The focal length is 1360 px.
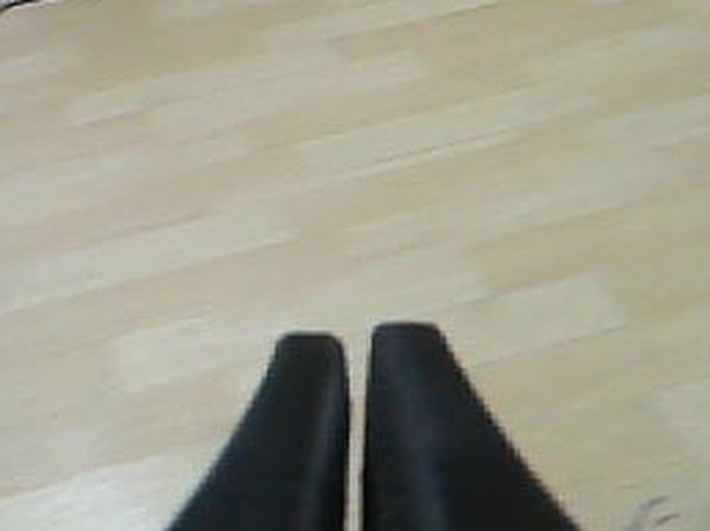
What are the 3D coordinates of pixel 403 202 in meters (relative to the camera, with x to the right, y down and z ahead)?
(0.069, -0.090, 1.952)

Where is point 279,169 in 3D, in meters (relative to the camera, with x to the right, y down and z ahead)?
(-0.116, -0.146, 2.078)

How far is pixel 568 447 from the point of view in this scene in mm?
1489

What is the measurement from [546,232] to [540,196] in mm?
94

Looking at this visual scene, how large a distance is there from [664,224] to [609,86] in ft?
1.400

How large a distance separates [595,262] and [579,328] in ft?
0.478

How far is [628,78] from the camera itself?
218.9 centimetres

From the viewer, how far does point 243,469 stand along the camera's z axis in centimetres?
9.5

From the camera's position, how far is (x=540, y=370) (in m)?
1.598

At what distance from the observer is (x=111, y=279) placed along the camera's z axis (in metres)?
1.875

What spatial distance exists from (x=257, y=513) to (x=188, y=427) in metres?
1.524

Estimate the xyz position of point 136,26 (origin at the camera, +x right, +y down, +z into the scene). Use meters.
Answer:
(-0.433, -0.470, 2.657)

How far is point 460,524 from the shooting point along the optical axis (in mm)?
87

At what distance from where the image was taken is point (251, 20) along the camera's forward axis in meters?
2.595

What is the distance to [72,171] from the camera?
7.103ft

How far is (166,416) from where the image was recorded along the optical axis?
5.291 feet
